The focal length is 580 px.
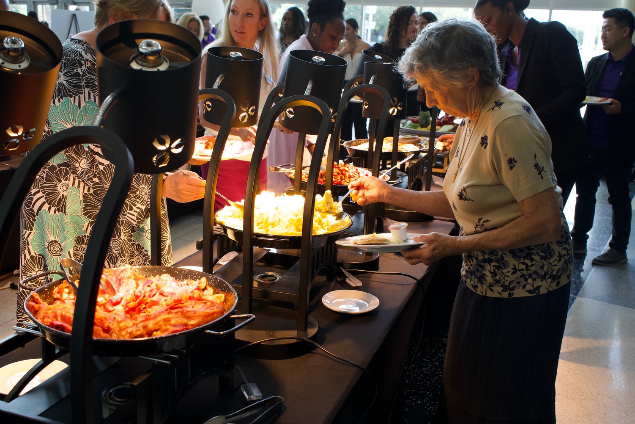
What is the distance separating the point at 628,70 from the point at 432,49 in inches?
147

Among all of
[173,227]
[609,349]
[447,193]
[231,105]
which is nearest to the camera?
[231,105]

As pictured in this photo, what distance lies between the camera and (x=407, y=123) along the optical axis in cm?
514

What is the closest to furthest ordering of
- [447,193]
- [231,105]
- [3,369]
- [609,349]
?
1. [3,369]
2. [231,105]
3. [447,193]
4. [609,349]

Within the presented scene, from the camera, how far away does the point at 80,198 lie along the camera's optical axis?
1.87 m

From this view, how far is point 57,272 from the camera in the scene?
1.10 m

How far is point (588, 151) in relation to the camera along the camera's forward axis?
4.14 m

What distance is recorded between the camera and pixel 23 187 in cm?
75

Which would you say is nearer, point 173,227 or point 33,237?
point 33,237

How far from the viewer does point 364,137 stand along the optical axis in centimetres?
768

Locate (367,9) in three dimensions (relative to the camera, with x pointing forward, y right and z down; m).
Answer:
(12.62, 1.08, -4.37)

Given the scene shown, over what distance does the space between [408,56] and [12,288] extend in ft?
9.77

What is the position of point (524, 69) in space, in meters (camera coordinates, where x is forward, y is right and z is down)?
(3.42, 1.21, -0.83)

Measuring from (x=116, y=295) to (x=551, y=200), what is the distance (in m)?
1.10

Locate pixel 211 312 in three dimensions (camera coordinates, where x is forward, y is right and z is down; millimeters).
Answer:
(1112, -203, 192)

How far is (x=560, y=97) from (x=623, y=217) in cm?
155

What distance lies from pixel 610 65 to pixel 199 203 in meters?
3.76

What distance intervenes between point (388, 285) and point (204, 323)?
3.30ft

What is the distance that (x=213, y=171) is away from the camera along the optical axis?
149cm

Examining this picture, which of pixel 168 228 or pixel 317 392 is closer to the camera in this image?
pixel 317 392

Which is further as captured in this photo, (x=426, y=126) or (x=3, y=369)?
(x=426, y=126)

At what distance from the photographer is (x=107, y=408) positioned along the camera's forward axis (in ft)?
3.45

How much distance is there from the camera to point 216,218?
1.69m
